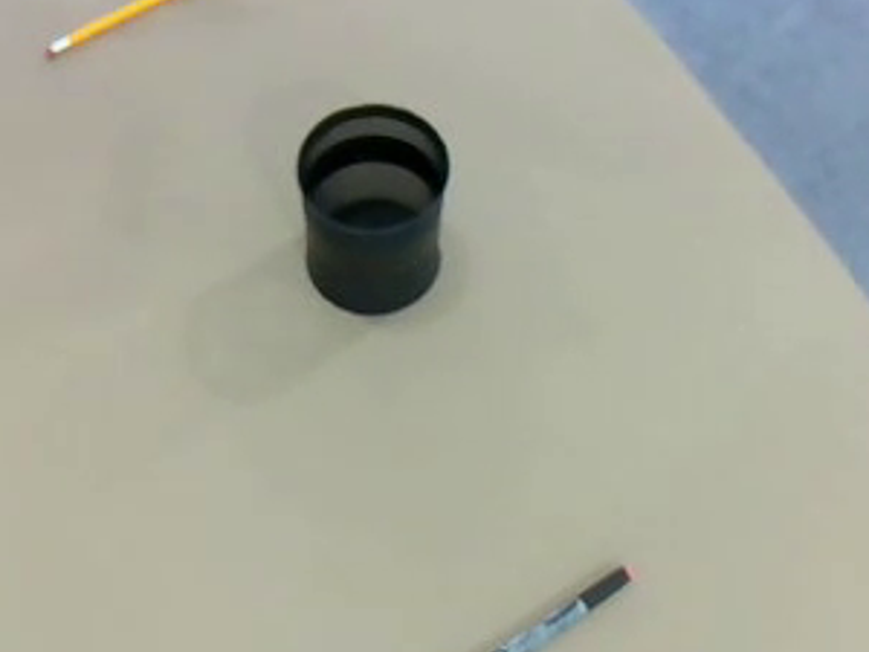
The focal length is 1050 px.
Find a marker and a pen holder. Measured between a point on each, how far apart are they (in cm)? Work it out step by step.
Marker: pixel (548, 630), depth ≈ 54.9 cm
Pen holder: pixel (375, 160), depth ≈ 59.2 cm
Difference across the image ≈ 27.6 cm
Depth difference = 59.2 − 54.9 = 4.3 cm
Straight-line distance = √(difference across the image² + depth difference²) = √(27.6² + 4.3²) = 27.9 cm
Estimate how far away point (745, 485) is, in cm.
58.7
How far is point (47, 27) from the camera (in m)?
0.711
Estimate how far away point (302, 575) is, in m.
0.569
